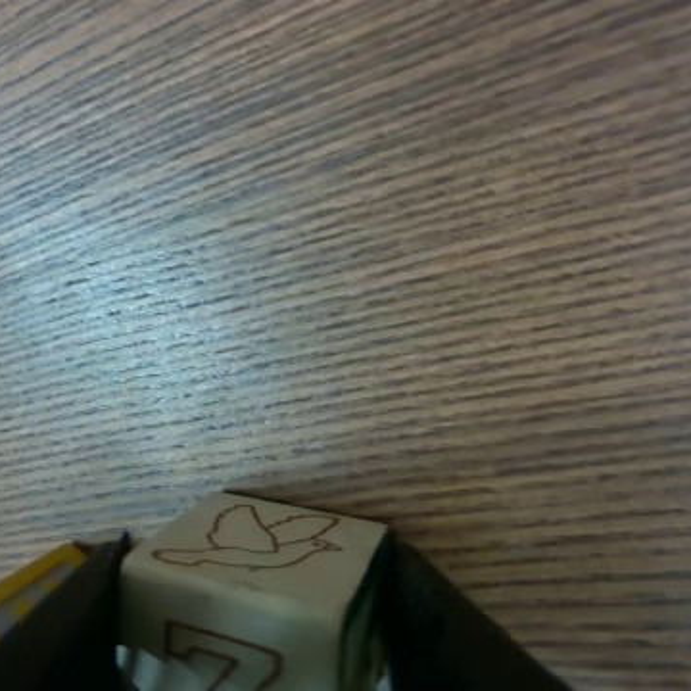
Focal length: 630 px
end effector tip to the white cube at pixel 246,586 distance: 2.2 cm
